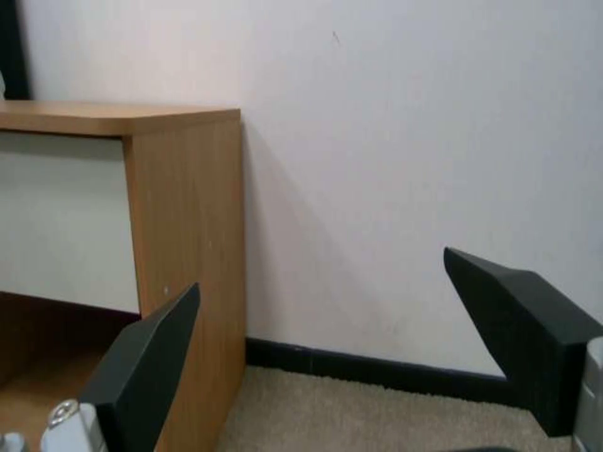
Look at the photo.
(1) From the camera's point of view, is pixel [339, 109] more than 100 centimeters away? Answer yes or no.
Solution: No.
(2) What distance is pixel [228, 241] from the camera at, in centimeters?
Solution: About 58.1 centimeters.
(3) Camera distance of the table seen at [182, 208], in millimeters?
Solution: About 407 millimeters.
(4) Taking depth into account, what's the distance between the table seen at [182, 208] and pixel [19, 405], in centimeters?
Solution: About 41.2 centimeters.
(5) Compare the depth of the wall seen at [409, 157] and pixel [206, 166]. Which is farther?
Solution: The wall seen at [409, 157].
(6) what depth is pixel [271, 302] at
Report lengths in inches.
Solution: About 27.6 inches.
